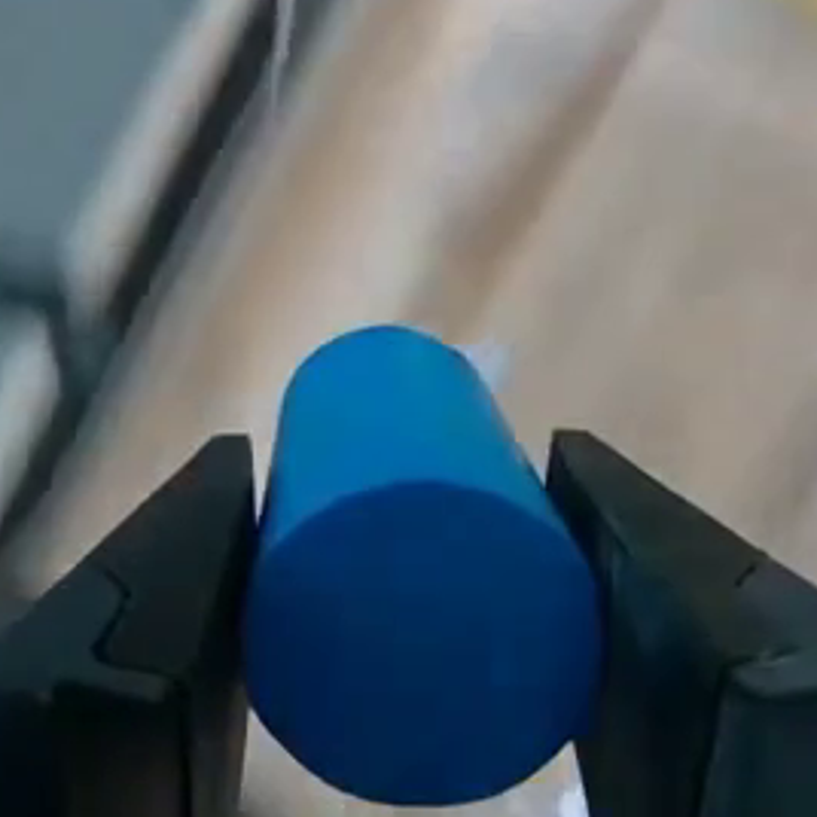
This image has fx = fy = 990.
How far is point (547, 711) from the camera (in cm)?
7.8
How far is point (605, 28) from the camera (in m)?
0.284
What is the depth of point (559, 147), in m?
0.287
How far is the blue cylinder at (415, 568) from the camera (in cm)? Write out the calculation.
Real size ≈ 2.7 cm
Endpoints: (260, 542), (597, 599)
Size in the image = √((597 - 260)² + (599 - 542)²) = 342 px
Distance from the camera = focal length × real size / size in the image = 990 × 2.7 / 342 = 7.8 cm
